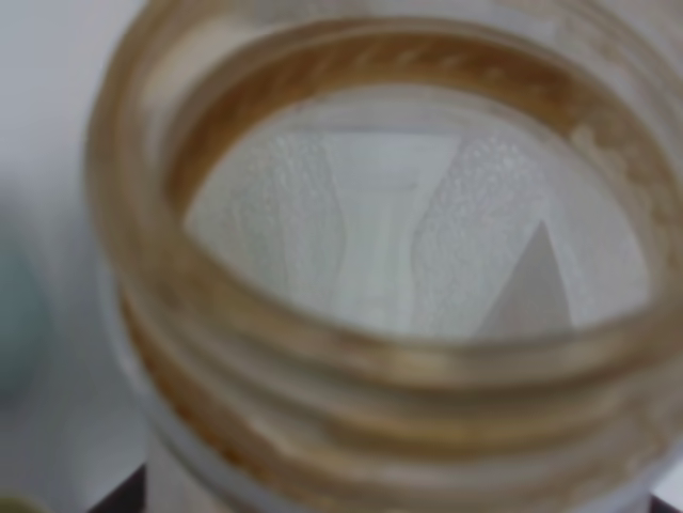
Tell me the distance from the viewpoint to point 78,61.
Around 40.1 centimetres
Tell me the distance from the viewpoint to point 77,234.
Around 34.0 centimetres
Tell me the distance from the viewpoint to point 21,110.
Around 37.4 centimetres
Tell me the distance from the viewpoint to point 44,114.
Around 37.5 centimetres
